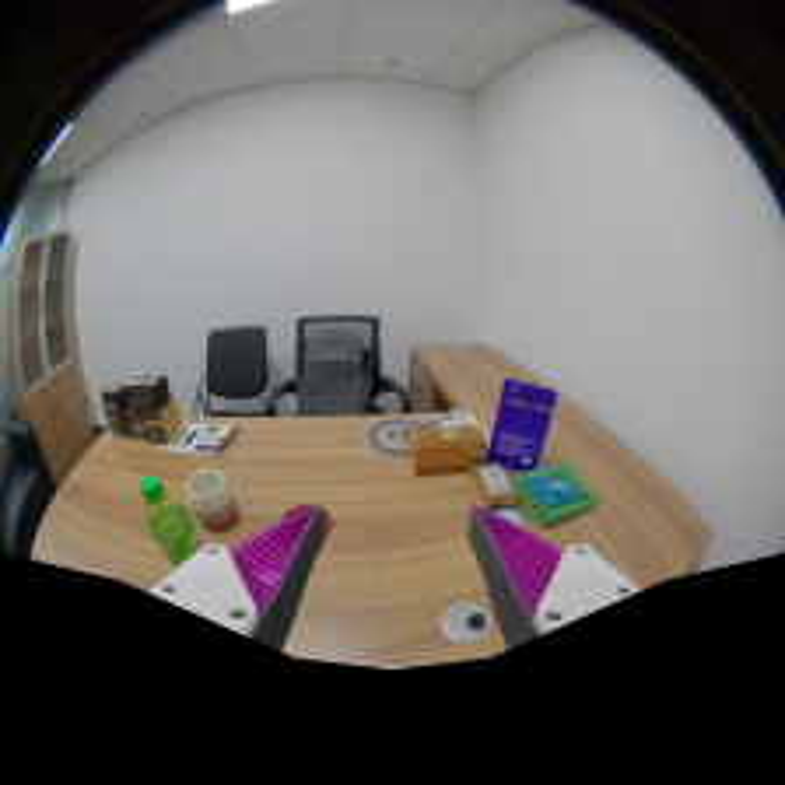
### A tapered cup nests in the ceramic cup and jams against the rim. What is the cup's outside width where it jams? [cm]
6.9 cm

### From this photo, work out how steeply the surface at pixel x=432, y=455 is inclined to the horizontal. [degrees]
89 degrees

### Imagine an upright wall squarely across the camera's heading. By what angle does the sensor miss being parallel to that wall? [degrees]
23 degrees

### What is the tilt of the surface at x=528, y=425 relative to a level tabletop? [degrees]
82 degrees

